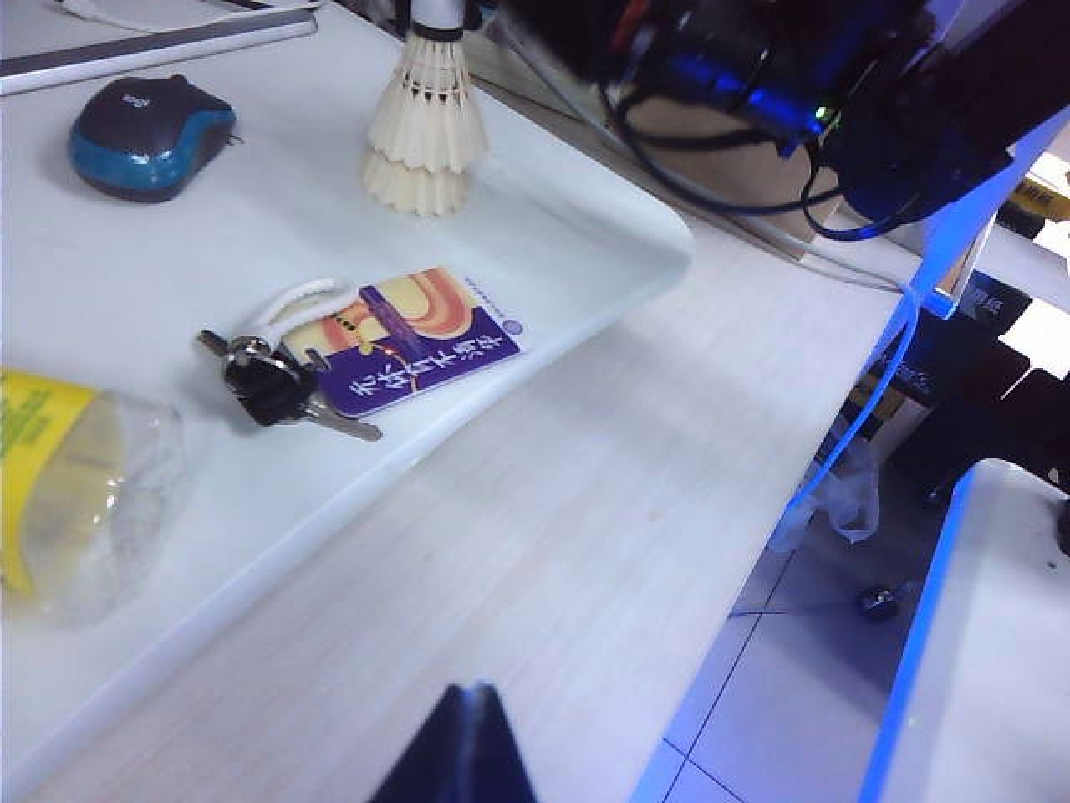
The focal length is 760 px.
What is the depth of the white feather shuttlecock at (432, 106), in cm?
38.9
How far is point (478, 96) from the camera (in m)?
0.539
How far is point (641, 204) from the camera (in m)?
0.502
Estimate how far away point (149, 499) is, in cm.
23.4
